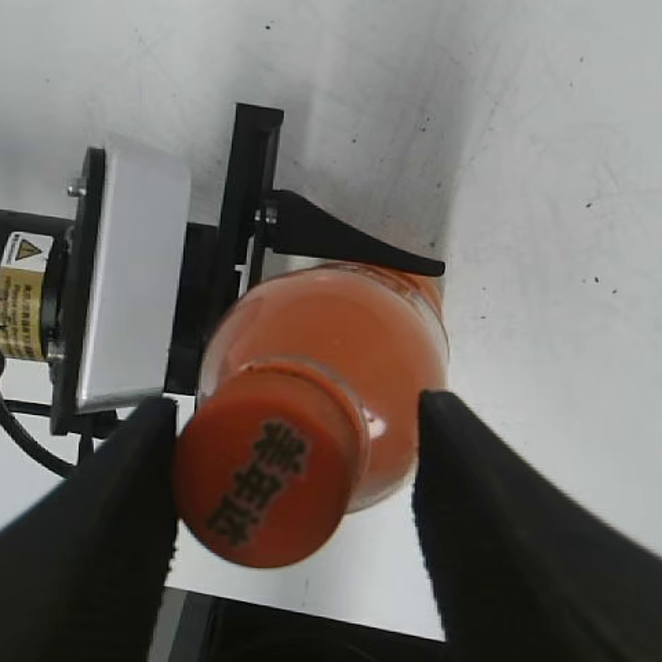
Question: Where the label is the reference, is the orange cap located at (268, 455) right or left of it in the photo? Return JSON.
Answer: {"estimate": "right"}

Question: To be at the bottle, must the label go farther from the camera or closer to it? Return JSON.
Answer: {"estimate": "closer"}

Question: does moving the label to the orange cap located at (268, 455) mean bringing it closer to the camera or farther from the camera? Return JSON.
Answer: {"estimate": "closer"}

Question: To reach the bottle, which way would the label need to slide across the image, right or left? Return JSON.
Answer: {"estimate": "right"}

Question: The orange cap located at (268, 455) narrower than 60 mm? Return JSON.
Answer: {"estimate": true}

Question: From the bottle, which vertical direction in the image leads to the label? Say up or down. Return JSON.
Answer: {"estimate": "up"}

Question: In the displayed image, does the orange cap located at (268, 455) lie down or up relative to the label? Return JSON.
Answer: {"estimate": "down"}

